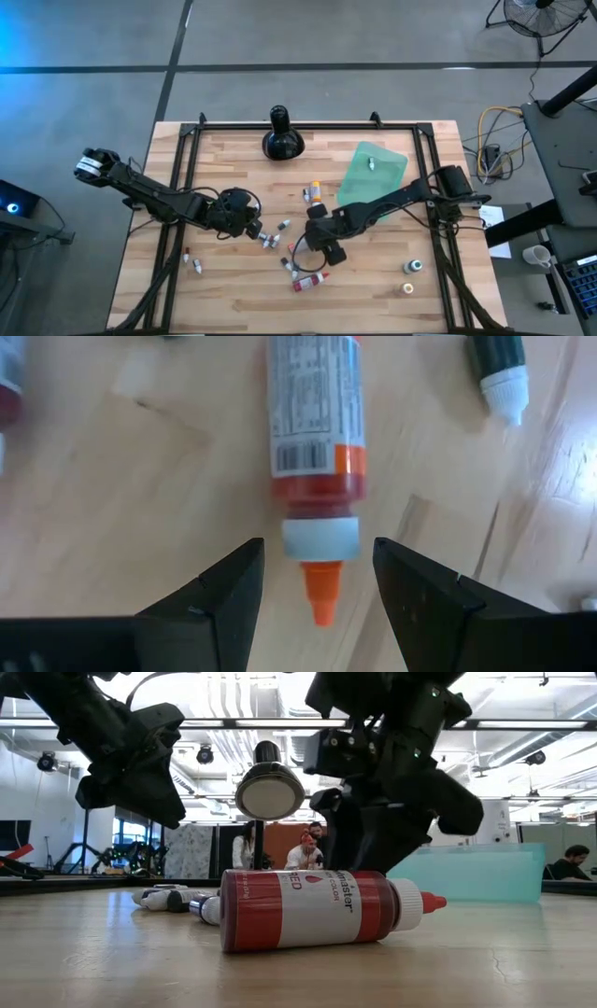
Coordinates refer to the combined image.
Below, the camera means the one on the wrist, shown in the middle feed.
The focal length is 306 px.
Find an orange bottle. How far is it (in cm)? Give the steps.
Pixel: (312, 411)
Endpoints: (274, 482), (364, 477)
Apparent size = sqrt((364 - 274)**2 + (482 - 477)**2) = 90 px
Actual size ~ 3.1 cm
Depth = focal length * actual size / apparent size = 306 * 3.1 / 90 = 10.5 cm
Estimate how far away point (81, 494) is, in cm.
11.3
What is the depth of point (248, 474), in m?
0.125
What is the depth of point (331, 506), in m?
0.099
